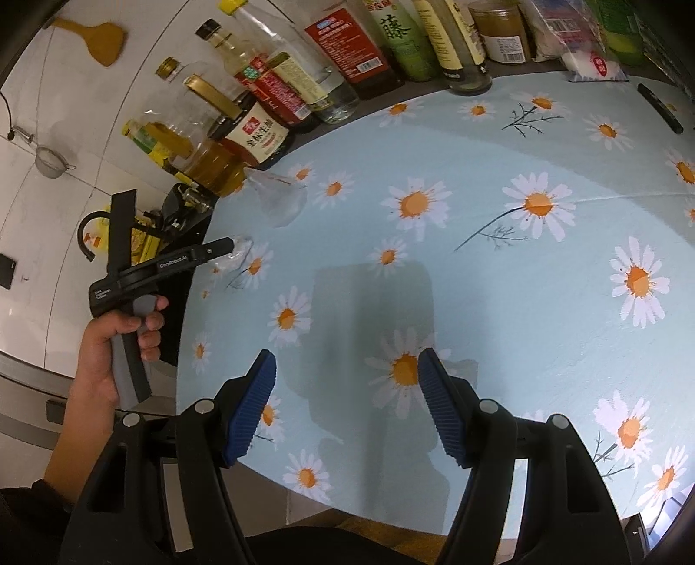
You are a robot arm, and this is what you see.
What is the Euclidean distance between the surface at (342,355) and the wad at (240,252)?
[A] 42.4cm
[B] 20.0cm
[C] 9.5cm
B

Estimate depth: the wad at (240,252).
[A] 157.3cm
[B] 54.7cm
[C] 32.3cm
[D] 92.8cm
C

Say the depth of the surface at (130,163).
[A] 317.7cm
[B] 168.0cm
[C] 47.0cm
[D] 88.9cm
C

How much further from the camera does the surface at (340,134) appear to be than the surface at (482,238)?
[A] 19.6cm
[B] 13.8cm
B

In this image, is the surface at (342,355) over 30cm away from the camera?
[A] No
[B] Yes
A

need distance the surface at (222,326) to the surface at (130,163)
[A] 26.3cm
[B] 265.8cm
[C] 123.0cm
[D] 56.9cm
D

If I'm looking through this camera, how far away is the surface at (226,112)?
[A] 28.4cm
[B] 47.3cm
A

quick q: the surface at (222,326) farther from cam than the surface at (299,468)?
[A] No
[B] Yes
B

